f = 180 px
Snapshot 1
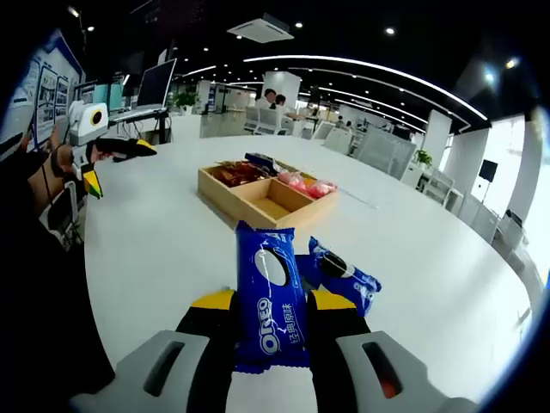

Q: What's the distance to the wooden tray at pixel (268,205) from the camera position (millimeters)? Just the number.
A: 335
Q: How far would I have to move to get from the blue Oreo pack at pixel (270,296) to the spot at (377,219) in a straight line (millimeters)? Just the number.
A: 387
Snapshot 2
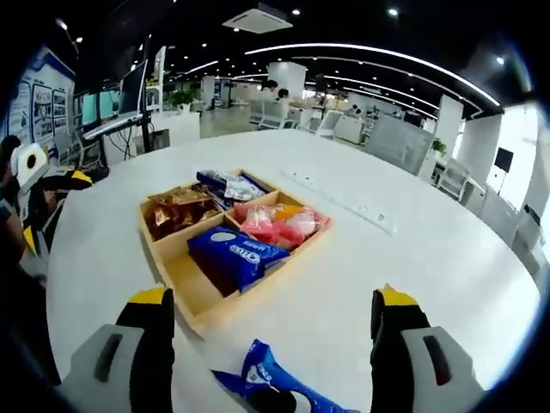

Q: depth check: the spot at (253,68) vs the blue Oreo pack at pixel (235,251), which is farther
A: spot at (253,68)
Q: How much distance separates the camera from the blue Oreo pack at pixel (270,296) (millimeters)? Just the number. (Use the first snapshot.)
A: 91
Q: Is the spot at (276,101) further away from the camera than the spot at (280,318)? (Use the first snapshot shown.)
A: Yep
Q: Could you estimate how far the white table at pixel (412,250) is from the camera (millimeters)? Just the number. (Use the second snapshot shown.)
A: 254
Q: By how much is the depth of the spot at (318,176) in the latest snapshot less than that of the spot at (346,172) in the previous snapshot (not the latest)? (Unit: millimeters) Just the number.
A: 208
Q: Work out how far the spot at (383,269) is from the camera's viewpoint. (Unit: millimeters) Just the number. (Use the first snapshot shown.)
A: 242
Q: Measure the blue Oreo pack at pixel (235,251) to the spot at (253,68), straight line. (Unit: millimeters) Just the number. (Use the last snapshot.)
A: 6620
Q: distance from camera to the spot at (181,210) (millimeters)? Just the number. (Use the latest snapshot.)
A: 201
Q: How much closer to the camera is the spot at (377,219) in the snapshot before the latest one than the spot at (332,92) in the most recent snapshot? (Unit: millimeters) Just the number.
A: 4401
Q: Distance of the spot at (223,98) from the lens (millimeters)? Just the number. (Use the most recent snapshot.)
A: 4931
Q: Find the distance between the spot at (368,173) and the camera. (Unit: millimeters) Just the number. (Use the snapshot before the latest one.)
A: 758
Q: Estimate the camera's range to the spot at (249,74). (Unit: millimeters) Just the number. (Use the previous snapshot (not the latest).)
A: 4760
